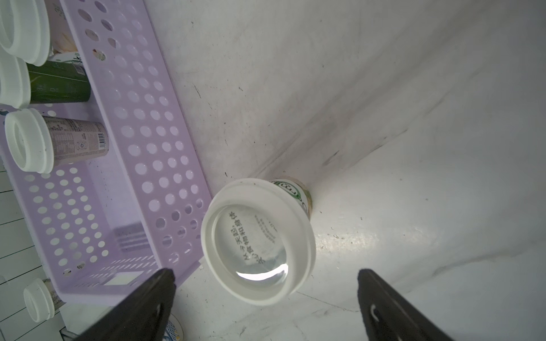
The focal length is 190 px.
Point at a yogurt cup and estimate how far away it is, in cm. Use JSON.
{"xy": [257, 240], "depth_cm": 11.6}
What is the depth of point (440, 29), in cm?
11.5
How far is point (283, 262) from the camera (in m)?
0.110
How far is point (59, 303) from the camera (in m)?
0.356
